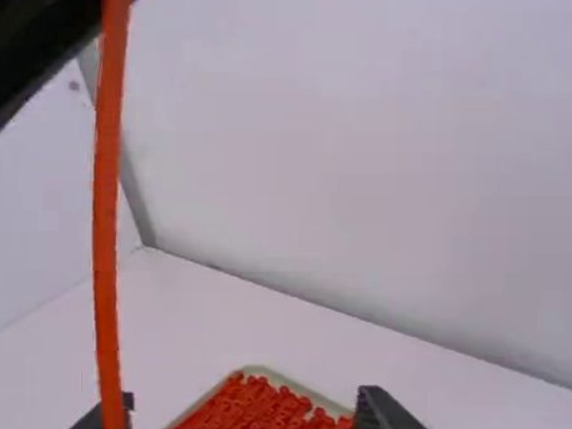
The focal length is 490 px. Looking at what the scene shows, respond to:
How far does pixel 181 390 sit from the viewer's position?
521 mm

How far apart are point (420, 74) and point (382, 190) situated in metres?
0.125

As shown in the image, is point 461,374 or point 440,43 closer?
point 440,43

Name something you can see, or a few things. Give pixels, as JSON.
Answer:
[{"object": "cable tie", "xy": [106, 245]}]

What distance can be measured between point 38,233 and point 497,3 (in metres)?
0.675

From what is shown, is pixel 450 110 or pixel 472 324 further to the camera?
pixel 472 324

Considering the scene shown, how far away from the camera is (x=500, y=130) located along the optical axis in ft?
1.377

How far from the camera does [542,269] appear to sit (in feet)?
1.458

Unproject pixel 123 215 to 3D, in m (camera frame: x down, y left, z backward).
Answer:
(0.001, 0.292, -0.857)

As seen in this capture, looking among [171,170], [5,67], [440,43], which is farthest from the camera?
[171,170]

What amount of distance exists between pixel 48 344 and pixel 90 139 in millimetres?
338

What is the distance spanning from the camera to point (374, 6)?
17.53 inches

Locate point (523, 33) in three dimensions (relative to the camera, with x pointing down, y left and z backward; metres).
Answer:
(-0.133, -0.174, -0.381)

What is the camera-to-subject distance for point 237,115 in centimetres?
61.6

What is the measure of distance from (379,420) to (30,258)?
2.536 feet

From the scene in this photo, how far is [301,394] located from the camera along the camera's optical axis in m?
0.483

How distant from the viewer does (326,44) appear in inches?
19.33

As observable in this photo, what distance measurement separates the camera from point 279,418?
17.70 inches
